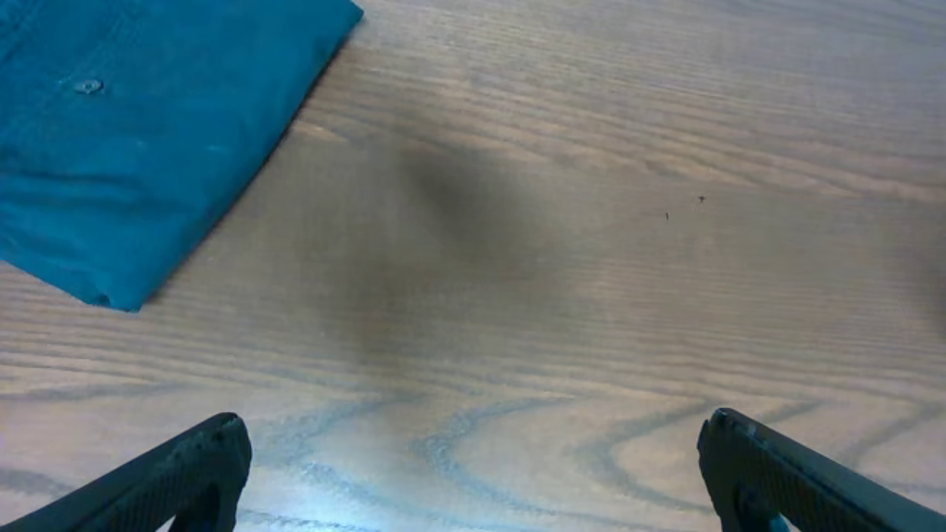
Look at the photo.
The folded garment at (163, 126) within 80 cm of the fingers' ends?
yes
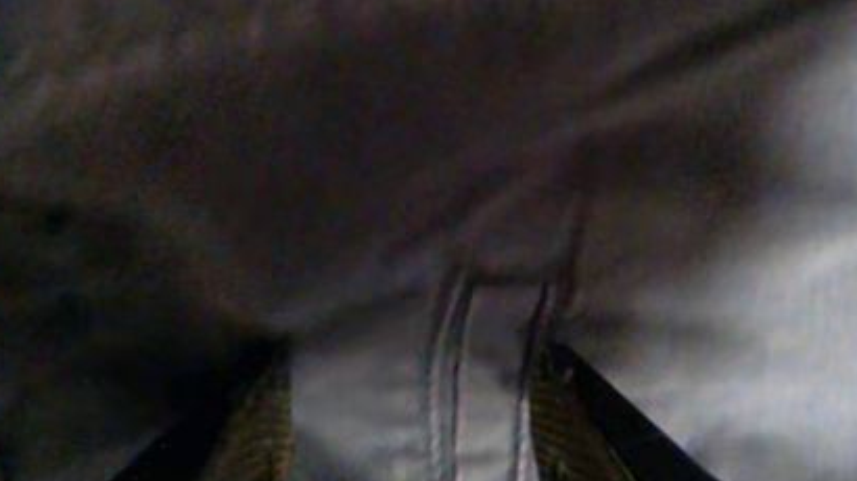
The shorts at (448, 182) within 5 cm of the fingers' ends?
yes
